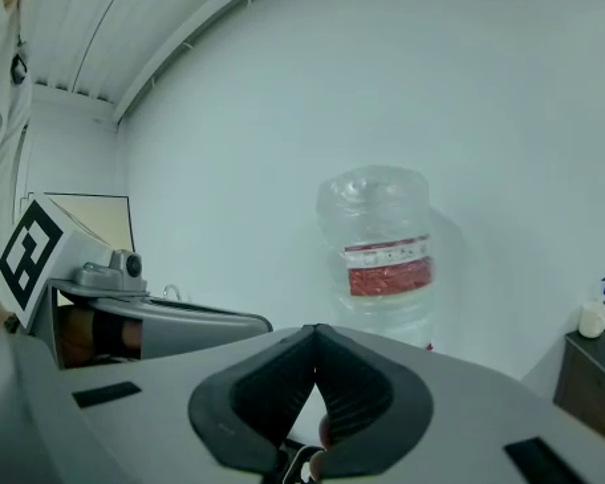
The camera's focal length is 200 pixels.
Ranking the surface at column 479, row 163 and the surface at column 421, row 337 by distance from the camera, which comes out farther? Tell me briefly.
Farther: the surface at column 479, row 163

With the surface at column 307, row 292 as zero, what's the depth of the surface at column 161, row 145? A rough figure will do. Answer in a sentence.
That's about 48 centimeters.

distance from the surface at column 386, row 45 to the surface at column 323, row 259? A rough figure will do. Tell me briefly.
Estimated: 82 centimeters.

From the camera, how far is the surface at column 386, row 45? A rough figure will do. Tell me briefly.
49 centimeters from the camera.

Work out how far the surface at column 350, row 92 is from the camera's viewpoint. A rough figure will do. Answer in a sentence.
I'd estimate 58 centimeters.

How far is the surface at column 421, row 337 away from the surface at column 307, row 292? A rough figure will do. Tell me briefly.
About 42 centimeters, straight-line.

